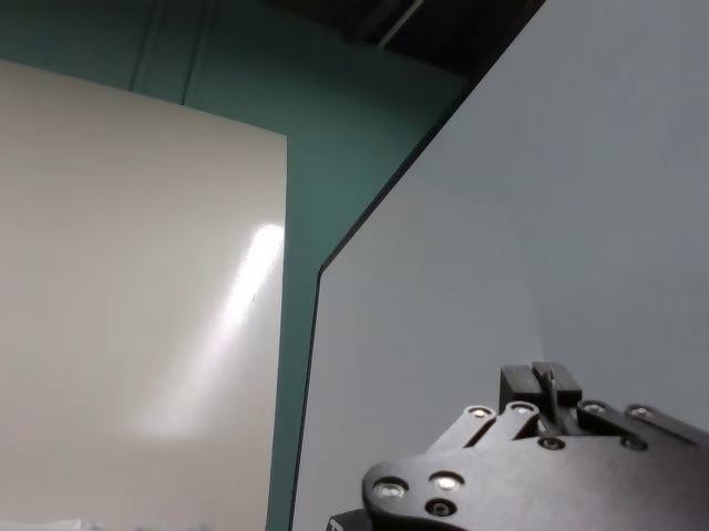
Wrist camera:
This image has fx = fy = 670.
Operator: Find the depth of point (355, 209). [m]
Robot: 2.08 m
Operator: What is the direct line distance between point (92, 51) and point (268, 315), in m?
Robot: 1.00 m
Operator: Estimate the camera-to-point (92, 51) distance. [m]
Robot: 1.90 m
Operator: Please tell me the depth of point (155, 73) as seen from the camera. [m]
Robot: 1.96 m
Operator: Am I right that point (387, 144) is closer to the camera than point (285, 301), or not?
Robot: no
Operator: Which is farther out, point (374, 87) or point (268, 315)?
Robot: point (374, 87)
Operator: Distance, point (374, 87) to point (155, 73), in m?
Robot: 0.71 m
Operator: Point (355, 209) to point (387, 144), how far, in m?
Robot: 0.28 m
